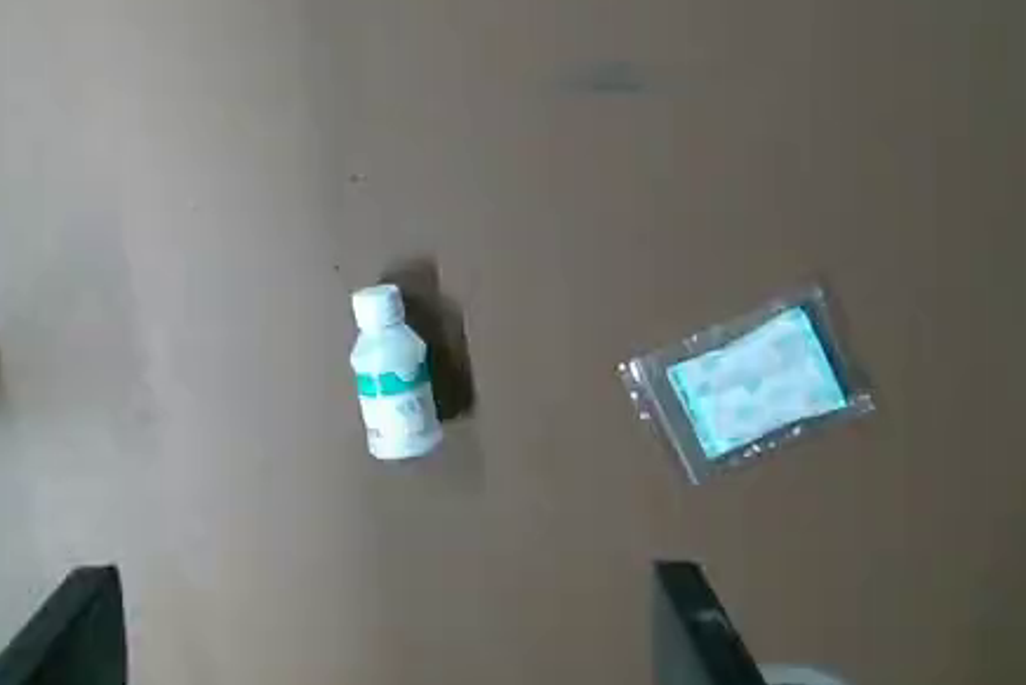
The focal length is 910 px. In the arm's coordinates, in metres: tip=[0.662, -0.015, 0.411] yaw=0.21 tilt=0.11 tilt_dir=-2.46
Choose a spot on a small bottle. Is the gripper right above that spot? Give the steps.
Small bottle: pixel (394, 380)
Where the gripper would land: (497, 233)
Offset right in the image ~ -0.058 m
Offset up in the image ~ -0.080 m
Image right, in the arm's axes = (cos(yaw), sin(yaw)) = (cos(0.21), sin(0.21)) = (0.978, 0.208)
Image up, in the arm's axes = (-sin(yaw), cos(yaw)) = (-0.208, 0.978)
Move = offset right * image right + offset up * image up = -0.058 * (0.978, 0.208) + (-0.080) * (-0.208, 0.978) = (-0.040, -0.090) m
Target = tip + move = (0.662, -0.015) + (-0.040, -0.090) = (0.622, -0.105) m
Distance to move = sqrt((-0.040)**2 + (-0.090)**2) = 0.098 m
Lined up (within 0.02 m)? 0.098 >= 0.02, so no
